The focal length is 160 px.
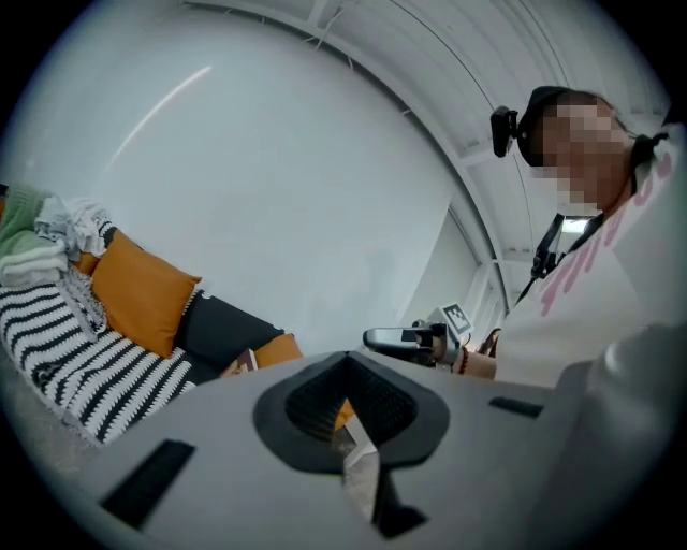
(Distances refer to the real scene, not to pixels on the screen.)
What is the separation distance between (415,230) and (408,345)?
1.207 metres

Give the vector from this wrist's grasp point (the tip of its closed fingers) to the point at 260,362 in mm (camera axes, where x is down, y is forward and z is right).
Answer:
(269, 402, -317)

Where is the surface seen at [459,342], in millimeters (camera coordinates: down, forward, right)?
(104, 207, 177)

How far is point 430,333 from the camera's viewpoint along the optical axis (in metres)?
0.229

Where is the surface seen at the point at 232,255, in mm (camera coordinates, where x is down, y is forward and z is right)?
(-97, 706, -556)

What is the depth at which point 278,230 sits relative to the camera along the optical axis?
0.794 metres

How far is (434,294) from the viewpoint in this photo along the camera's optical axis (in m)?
1.659

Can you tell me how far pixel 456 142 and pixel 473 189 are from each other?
1.741 feet

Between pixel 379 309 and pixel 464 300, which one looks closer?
pixel 379 309

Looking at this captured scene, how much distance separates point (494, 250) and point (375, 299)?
7.979ft

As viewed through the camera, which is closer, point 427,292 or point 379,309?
point 379,309

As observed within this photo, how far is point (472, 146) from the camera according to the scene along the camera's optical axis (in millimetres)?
1101

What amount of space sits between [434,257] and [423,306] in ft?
1.762

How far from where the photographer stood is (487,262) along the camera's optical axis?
212.2cm

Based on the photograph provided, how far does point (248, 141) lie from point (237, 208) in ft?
1.315

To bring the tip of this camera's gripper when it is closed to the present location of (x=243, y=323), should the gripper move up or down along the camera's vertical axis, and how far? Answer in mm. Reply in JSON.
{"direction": "down", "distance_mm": 184}

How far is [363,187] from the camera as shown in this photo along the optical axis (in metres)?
0.982

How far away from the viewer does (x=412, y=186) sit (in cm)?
116.7

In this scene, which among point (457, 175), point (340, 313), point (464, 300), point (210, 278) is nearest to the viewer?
point (210, 278)

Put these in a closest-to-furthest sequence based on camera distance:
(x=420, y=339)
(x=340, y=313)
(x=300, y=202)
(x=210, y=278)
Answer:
(x=420, y=339)
(x=210, y=278)
(x=300, y=202)
(x=340, y=313)

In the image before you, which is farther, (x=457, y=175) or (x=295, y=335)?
(x=457, y=175)

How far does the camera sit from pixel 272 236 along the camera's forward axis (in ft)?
2.573

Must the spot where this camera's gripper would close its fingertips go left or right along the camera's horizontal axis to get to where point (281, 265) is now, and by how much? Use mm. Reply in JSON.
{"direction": "left", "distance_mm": 340}

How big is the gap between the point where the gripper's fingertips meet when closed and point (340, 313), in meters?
0.909

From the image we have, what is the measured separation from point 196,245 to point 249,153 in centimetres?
55.3

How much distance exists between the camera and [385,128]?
100.8 centimetres

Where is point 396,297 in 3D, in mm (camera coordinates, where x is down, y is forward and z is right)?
(170, 1190, 394)
